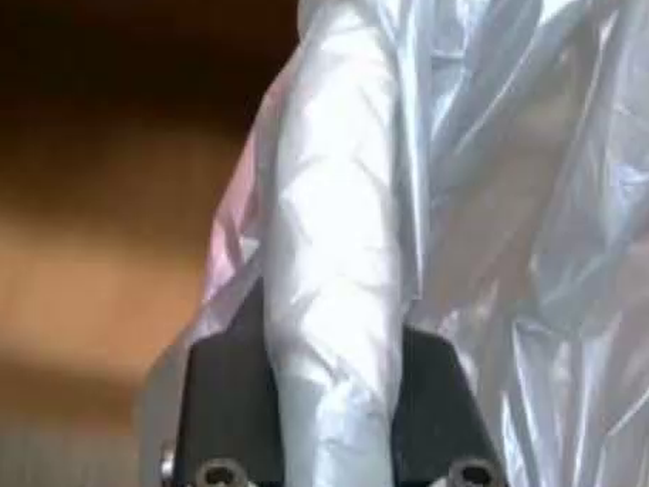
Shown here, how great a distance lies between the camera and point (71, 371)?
1.310 feet

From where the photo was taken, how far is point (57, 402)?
0.418m

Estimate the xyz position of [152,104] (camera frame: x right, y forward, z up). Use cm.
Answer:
(-13.6, 54.1, 8.2)

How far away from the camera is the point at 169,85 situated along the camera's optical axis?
0.561 metres

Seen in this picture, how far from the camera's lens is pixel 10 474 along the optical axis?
412 millimetres

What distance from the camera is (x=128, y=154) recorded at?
0.503m

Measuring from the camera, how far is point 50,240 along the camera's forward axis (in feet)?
1.441

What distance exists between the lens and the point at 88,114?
1.692ft

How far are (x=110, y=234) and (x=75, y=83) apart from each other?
130mm

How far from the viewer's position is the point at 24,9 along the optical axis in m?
0.570

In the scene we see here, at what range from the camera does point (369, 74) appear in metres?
0.122

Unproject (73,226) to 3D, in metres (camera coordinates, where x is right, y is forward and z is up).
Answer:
(-0.168, 0.450, 0.009)

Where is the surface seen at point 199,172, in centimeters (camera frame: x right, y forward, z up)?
(-9.4, 51.1, 3.9)
